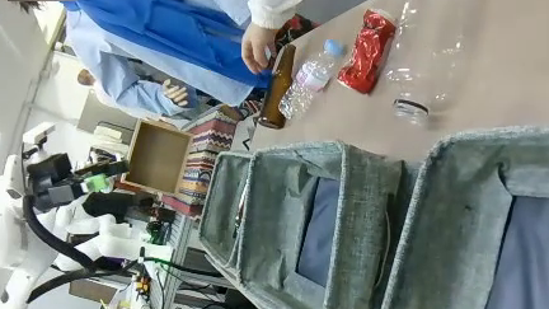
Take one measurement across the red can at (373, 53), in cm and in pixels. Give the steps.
Actual size ≈ 4.7 cm
Opposite edges: (355, 45), (384, 58)
Apparent size = √((384 - 355)² + (58 - 45)²) = 32 px
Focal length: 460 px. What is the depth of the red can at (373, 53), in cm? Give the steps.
Distance from the camera = focal length · actual size / apparent size = 460 · 4.7 / 32 = 67.6 cm
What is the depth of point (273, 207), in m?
0.748
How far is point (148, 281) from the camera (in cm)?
262.0
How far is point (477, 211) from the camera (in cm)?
40.4
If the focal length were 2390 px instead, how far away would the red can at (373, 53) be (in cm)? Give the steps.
Distance from the camera = focal length · actual size / apparent size = 2390 · 4.7 / 32 = 351.0 cm
